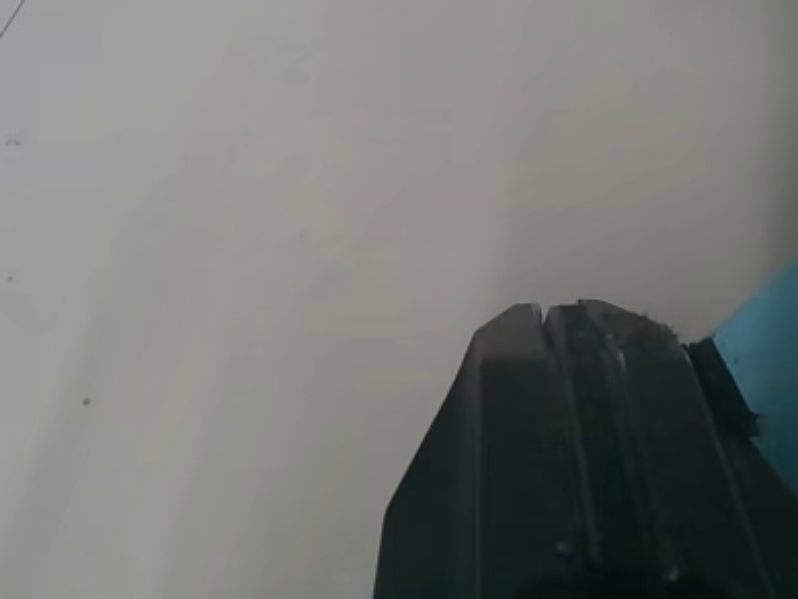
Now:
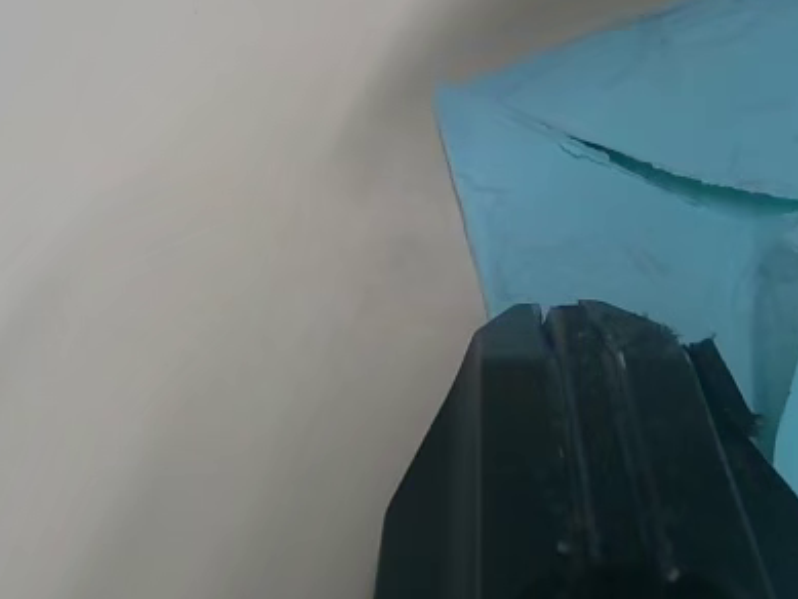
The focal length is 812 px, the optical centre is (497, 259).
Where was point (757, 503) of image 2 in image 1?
on the gripper
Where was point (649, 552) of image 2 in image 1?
on the gripper
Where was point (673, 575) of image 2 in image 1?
on the gripper
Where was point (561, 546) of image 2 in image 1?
on the gripper
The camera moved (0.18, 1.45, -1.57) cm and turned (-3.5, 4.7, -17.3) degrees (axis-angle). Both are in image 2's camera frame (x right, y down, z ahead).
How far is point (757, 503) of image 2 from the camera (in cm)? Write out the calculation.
Same point in image 1: it moves with the camera, so can't triangulate
Depth by eye ≈ 6.2 cm
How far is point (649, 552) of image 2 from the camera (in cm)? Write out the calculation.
Same point in image 1: it moves with the camera, so can't triangulate
Depth by eye ≈ 5.7 cm
